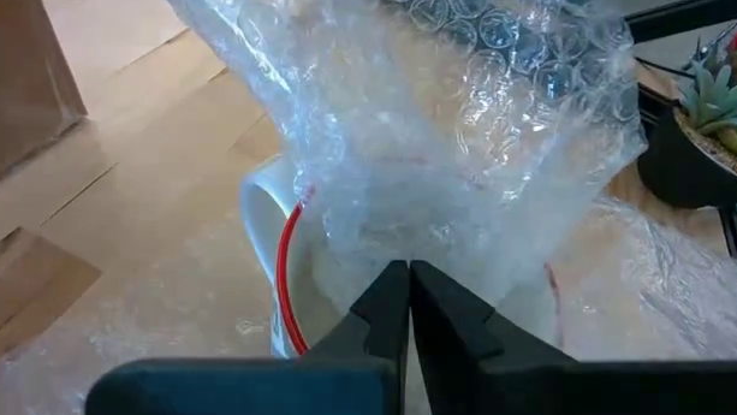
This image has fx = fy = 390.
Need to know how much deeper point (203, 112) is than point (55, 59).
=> Roughly 0.062m farther from the camera.
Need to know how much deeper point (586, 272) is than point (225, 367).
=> Roughly 0.231m farther from the camera.
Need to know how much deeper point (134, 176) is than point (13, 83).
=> Roughly 0.039m farther from the camera.
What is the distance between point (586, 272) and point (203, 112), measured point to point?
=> 0.279m or so.
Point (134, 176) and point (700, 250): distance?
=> Somewhere around 0.419m.
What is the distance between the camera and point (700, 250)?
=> Estimated at 0.314m.
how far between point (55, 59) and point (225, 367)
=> Approximately 0.226m.
